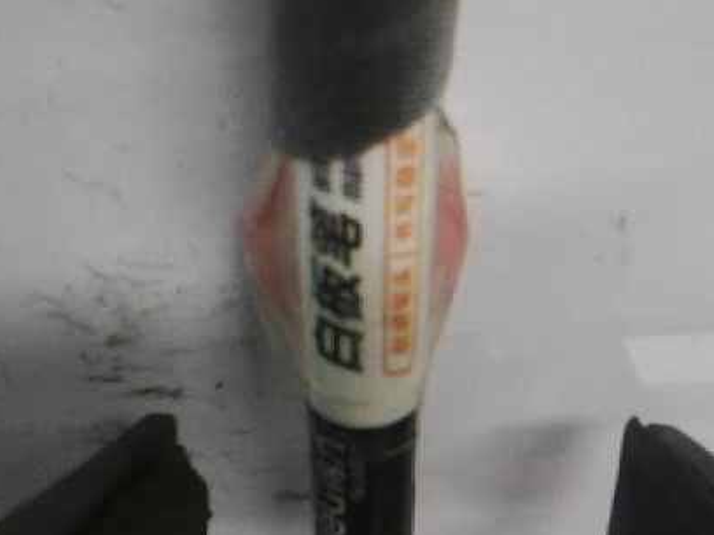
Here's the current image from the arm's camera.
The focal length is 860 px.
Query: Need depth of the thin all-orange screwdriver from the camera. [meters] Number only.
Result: can't see any thin all-orange screwdriver
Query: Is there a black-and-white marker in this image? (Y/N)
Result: Y
